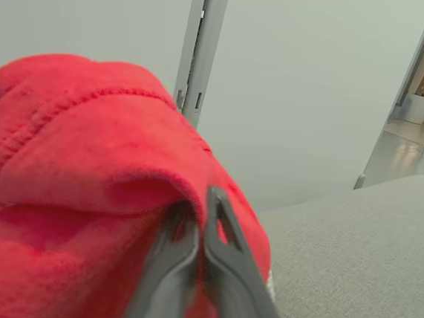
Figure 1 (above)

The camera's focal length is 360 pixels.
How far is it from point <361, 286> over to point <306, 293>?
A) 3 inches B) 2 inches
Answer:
A
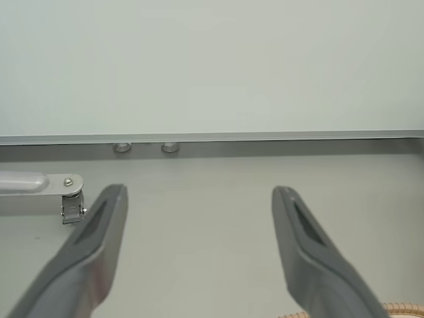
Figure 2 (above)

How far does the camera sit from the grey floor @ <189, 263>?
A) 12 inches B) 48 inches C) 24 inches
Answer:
C
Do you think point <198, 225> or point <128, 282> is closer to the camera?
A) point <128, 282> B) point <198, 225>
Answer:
A
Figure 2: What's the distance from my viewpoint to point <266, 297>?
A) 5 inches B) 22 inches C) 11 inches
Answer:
B
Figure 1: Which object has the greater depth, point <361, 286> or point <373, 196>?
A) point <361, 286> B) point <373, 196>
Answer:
B
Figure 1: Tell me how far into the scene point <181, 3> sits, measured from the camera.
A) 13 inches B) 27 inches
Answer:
B
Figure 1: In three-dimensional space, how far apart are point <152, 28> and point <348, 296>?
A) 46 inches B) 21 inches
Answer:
B
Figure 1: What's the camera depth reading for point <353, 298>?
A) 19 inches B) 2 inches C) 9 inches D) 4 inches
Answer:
A
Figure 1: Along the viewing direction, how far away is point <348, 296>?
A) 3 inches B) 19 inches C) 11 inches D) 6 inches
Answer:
B
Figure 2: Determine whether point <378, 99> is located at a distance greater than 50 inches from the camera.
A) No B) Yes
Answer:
A
